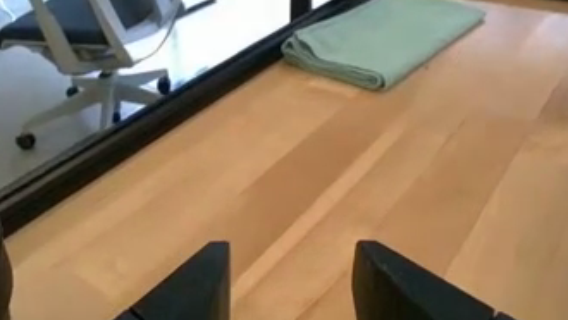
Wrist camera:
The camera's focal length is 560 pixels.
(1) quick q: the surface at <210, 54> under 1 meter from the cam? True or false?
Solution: false
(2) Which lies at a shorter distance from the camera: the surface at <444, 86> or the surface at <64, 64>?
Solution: the surface at <444, 86>
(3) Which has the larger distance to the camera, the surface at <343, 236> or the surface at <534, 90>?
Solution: the surface at <534, 90>
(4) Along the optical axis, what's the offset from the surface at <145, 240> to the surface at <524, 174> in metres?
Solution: 0.06 meters
